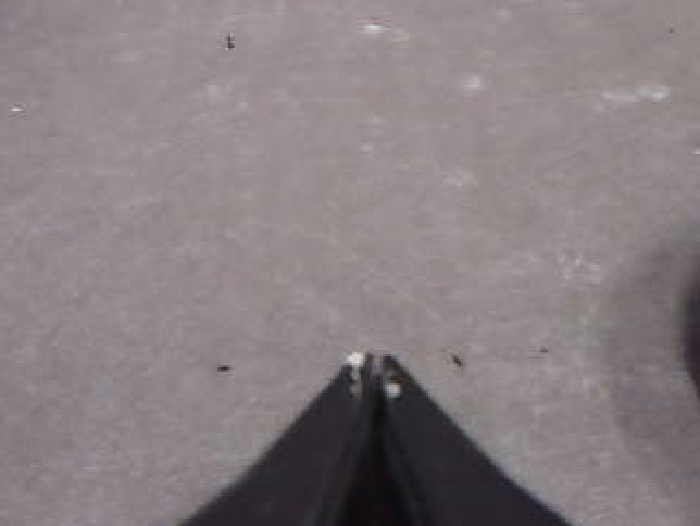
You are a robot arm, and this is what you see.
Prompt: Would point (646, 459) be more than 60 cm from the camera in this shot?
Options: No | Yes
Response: No

